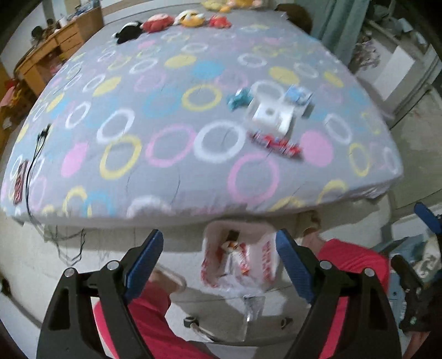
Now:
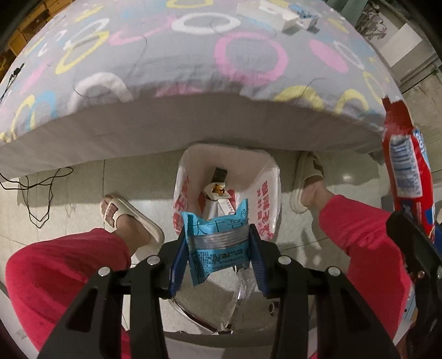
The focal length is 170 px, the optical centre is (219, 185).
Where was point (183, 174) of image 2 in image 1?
[206, 244]
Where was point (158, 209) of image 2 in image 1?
[182, 261]
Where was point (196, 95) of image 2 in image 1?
[217, 212]
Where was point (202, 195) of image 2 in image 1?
[220, 249]
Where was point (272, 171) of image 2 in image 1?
[273, 235]
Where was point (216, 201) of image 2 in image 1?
[231, 253]
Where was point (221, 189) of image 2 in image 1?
[235, 245]
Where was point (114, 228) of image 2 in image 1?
hidden
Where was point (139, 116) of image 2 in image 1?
[178, 218]
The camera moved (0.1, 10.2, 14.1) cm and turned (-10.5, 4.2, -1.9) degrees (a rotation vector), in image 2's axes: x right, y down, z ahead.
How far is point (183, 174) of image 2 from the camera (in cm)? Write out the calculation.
In image 1: (206, 244)
Lens distortion: small
Corrected for the turn = (206, 244) rotated by (10.5, -4.2, 1.9) degrees = (193, 211)
Shift in y = 211 - 174 = 37 px
Pixels from centre = 211 - 185 = 26 px
Depth = (focal length * move down - pixels from centre * move ahead) / shift = (170 * 10.2 - 26 * 14.1) / 37 = (1734 - 366.6) / 37 = 1367.4 / 37 = 37.0 cm
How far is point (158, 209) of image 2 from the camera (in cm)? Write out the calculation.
In image 1: (182, 261)
Lens distortion: too large to triangulate
Depth by eye: about 55.3 cm
